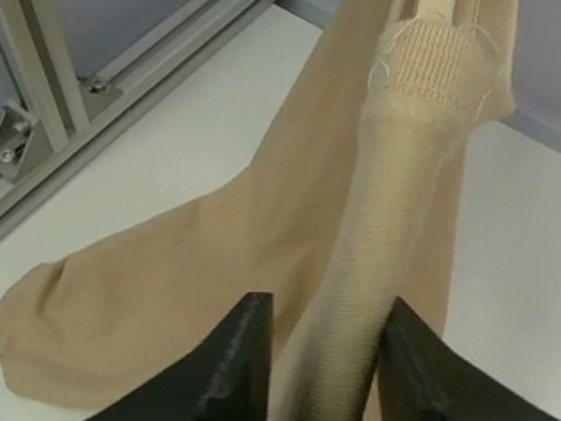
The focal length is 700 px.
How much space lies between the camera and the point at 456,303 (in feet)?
1.817

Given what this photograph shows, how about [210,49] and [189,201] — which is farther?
[210,49]

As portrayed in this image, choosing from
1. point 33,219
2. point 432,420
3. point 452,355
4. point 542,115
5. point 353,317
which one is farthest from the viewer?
point 542,115

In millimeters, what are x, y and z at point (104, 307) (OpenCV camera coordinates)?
(-131, 73, 535)

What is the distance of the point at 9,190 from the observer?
55.6 cm

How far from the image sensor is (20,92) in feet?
1.751

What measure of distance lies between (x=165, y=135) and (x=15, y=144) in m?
0.130

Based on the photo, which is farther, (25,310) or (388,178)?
(25,310)

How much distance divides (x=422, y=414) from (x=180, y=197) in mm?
530

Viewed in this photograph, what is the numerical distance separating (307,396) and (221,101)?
1.821 feet

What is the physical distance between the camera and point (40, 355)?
51.5cm

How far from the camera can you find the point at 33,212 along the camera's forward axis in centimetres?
58.5

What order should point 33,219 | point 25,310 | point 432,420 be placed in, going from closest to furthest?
point 432,420 < point 25,310 < point 33,219

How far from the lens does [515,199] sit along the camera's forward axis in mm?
611

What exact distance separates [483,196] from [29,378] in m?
0.395

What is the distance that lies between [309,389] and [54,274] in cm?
45.6

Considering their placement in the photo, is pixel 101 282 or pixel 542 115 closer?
pixel 101 282

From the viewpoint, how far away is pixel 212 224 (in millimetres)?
566

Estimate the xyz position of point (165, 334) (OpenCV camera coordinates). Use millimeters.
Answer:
(-84, 92, 526)

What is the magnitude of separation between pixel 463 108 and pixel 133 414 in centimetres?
8.7

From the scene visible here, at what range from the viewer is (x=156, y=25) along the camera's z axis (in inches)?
25.97

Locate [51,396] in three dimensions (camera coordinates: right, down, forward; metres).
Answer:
(-0.161, 0.132, 0.504)

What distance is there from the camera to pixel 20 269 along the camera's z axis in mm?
561
